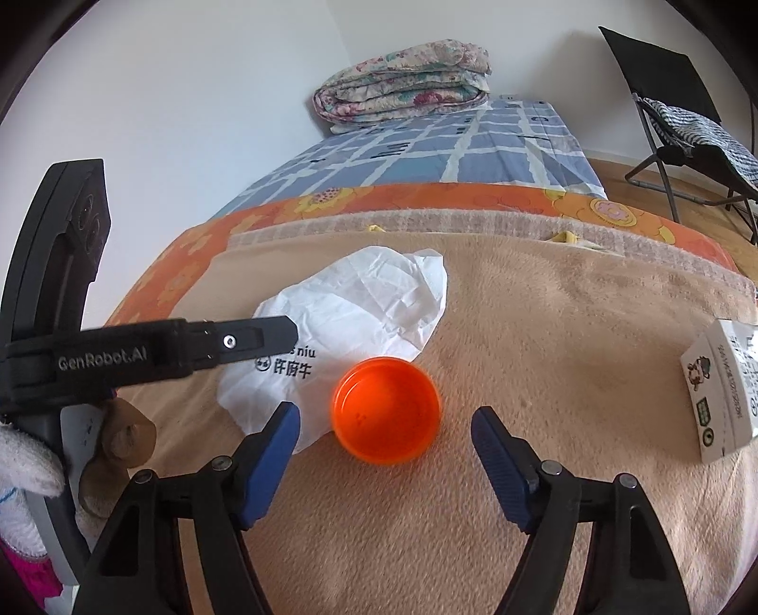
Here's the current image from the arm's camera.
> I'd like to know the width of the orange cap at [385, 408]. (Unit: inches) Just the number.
1.9
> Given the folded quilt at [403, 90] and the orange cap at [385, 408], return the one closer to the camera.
orange cap
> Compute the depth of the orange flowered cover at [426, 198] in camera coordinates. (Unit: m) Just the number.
0.327
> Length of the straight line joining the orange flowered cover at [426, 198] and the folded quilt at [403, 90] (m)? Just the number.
0.947
